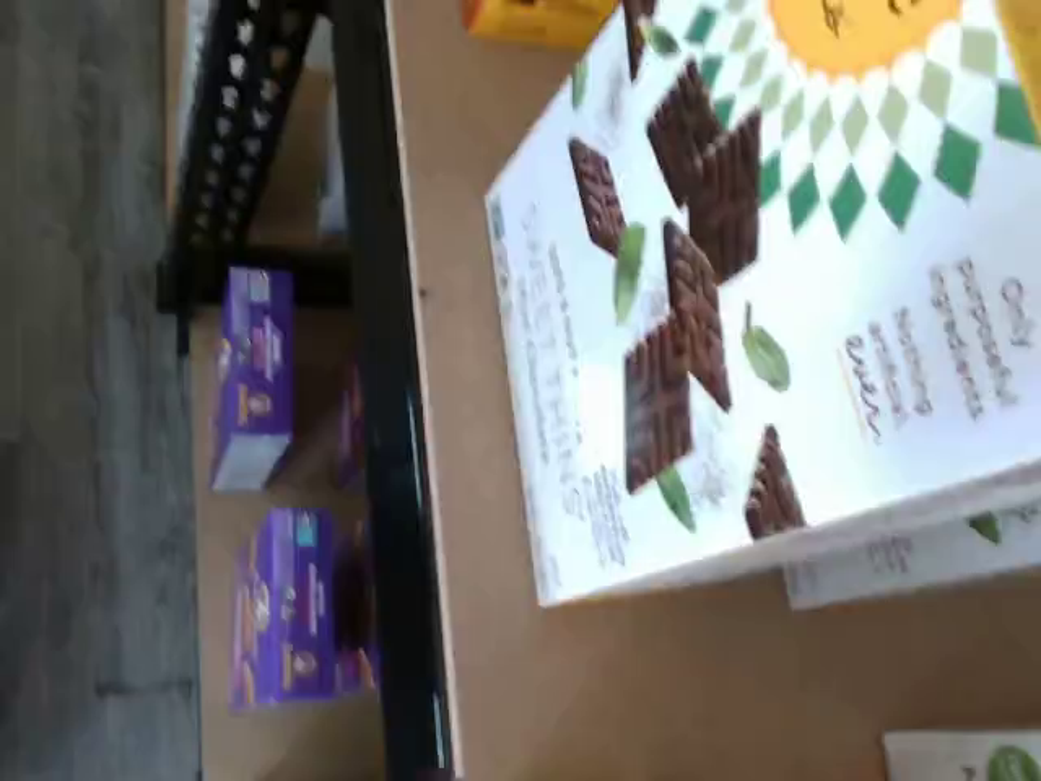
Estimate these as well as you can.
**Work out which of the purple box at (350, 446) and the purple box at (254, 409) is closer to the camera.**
The purple box at (254, 409) is closest.

